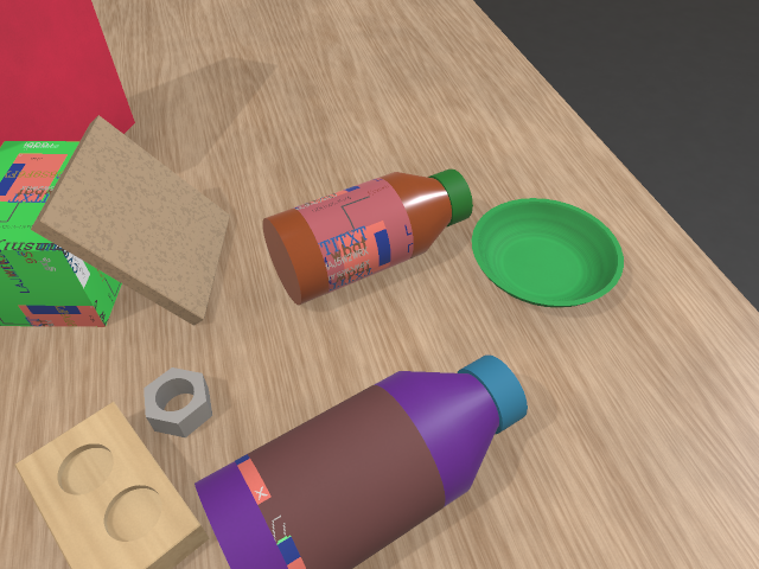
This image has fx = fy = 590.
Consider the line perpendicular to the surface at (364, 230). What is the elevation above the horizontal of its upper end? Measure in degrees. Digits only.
47

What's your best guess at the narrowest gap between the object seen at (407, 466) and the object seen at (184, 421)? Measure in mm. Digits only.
40

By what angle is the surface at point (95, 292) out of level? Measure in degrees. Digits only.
90

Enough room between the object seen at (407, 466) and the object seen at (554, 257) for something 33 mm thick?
Yes.

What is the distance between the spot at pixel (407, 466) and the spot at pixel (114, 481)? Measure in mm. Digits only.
118

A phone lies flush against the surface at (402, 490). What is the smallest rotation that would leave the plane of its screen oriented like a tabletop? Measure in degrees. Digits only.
48

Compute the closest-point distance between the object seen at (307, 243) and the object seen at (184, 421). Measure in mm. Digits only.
58

